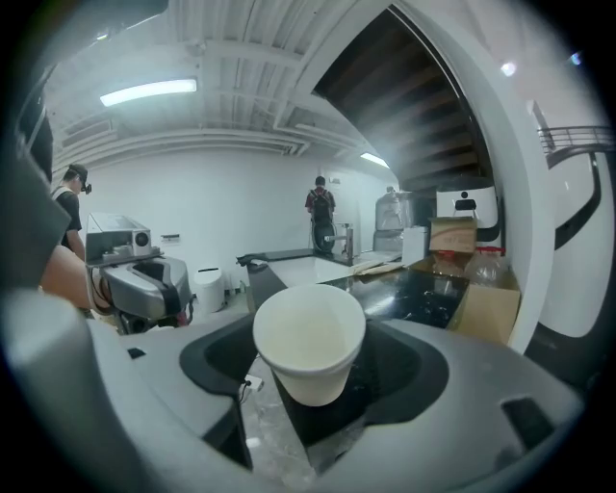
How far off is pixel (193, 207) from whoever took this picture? 199 centimetres.
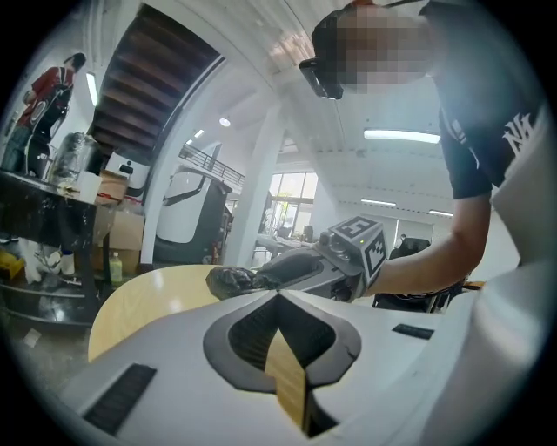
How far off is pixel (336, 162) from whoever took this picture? 285 centimetres.
